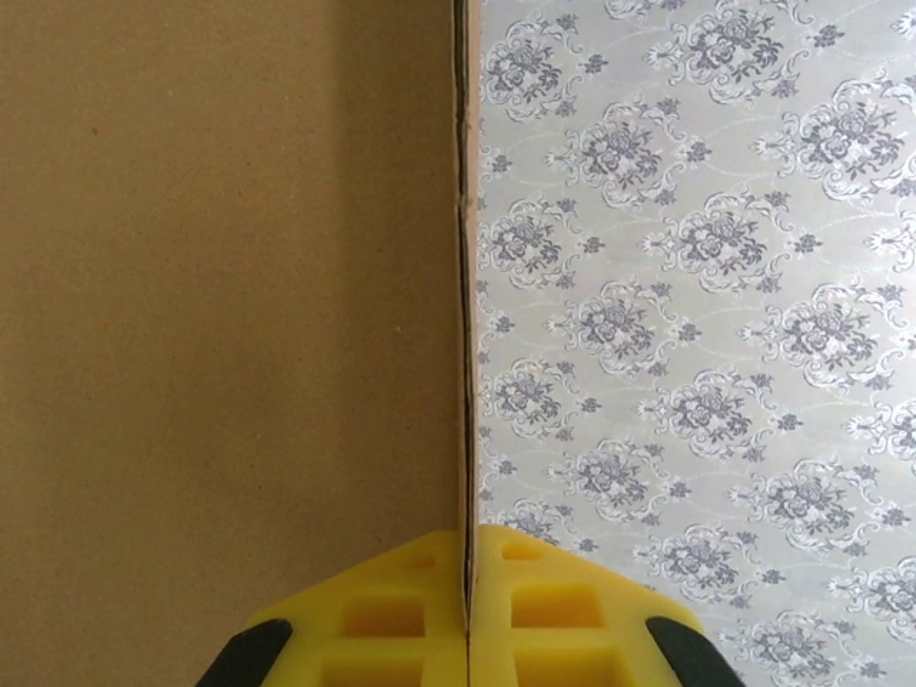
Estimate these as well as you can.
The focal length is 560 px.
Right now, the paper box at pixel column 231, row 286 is 7.4 centimeters from the gripper tips.
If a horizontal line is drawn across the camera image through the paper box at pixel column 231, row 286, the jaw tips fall below it.
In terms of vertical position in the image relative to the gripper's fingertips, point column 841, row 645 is further down.
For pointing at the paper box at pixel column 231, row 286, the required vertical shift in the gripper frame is up.
